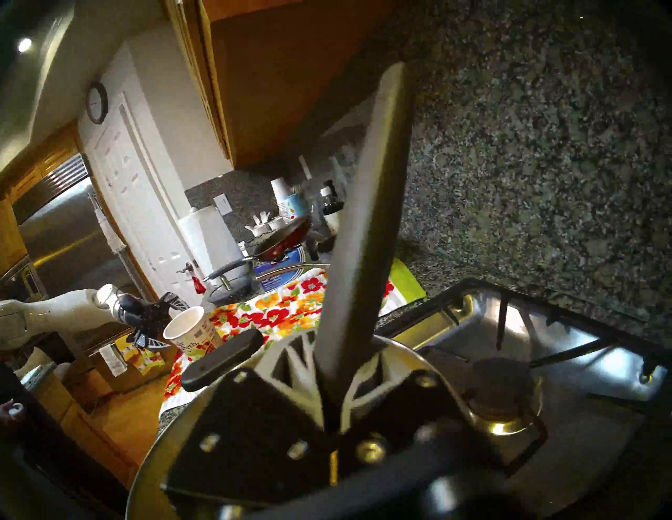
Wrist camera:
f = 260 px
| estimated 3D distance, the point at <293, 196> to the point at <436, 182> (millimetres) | 661 |
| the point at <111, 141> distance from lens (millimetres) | 1472 |
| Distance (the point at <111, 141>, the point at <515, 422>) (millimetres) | 2308 |
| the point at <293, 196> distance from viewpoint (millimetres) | 1006 |
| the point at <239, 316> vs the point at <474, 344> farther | point at <239, 316> |
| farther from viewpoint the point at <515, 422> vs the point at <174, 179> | point at <174, 179> |
